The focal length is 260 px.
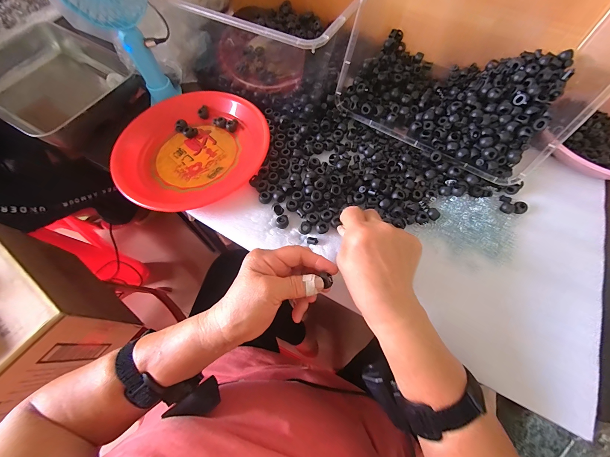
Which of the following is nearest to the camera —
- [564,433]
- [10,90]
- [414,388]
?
[414,388]

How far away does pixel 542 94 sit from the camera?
350mm

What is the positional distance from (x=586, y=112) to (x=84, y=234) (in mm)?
1451

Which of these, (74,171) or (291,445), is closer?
(291,445)

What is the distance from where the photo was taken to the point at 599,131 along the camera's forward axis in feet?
1.365

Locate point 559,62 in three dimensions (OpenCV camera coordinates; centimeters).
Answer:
(34.8, -22.7, 35.7)

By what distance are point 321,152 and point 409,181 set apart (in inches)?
5.48

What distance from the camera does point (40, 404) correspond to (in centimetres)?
26.2

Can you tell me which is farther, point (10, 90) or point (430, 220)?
point (10, 90)

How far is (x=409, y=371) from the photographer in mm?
241

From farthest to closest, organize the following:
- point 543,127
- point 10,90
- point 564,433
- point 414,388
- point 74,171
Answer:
point 74,171
point 10,90
point 564,433
point 543,127
point 414,388

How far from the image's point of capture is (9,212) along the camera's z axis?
1.906ft

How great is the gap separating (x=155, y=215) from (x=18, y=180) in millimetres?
546

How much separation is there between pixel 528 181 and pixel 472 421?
0.338 m

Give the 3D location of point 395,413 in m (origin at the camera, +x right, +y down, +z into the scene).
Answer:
(0.096, 0.196, 0.276)

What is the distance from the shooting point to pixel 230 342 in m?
0.260

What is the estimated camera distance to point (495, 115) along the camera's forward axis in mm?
364

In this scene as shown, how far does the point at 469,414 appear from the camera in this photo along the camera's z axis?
0.229m

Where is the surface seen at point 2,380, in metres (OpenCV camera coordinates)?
(-0.429, 0.216, 0.369)

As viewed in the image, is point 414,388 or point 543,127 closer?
point 414,388

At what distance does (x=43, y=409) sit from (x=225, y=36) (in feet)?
1.938

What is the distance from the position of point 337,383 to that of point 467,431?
0.290 meters

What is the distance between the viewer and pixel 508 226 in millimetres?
354
